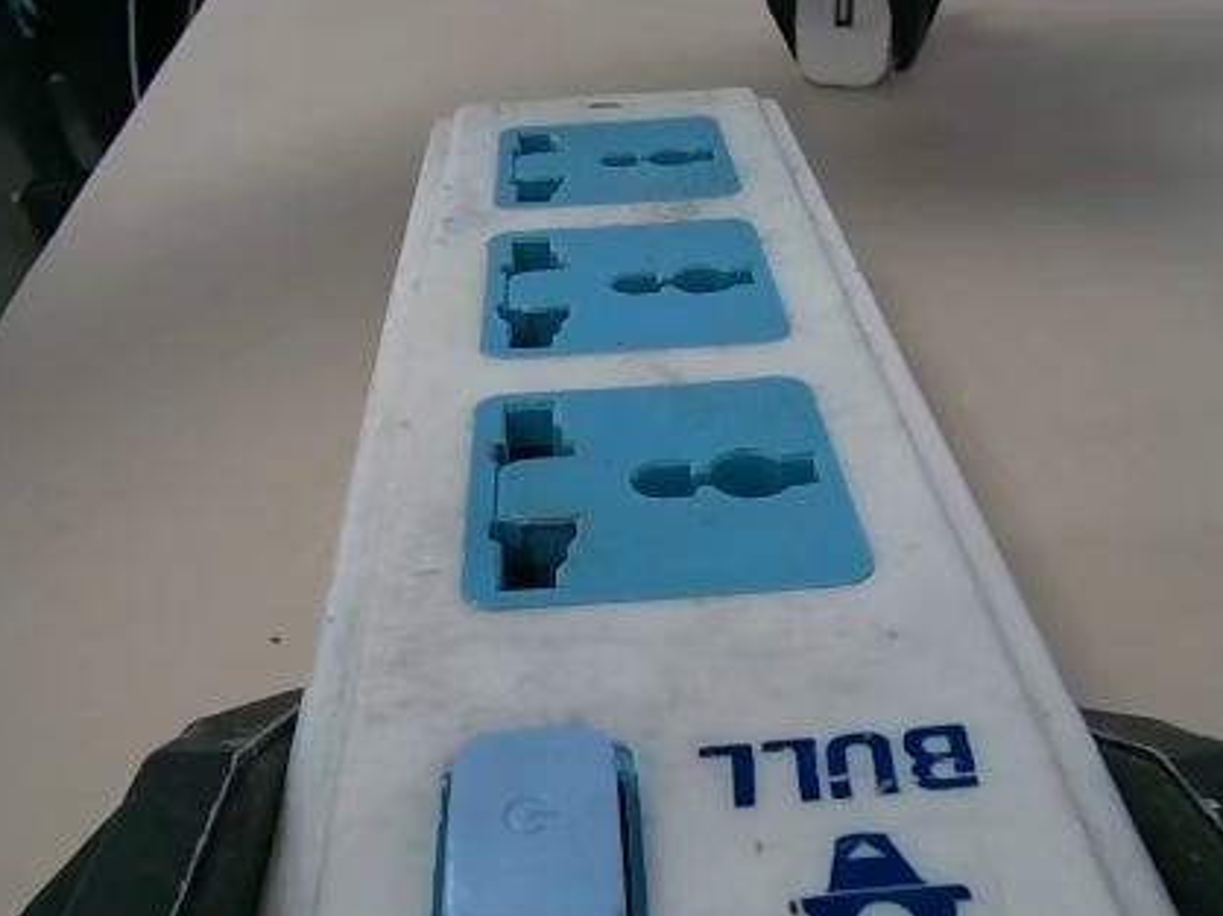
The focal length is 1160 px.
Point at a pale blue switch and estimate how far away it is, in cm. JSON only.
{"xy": [531, 894], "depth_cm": 6.5}
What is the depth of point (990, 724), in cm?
7.6
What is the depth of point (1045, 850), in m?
0.068
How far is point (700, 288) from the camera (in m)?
0.134
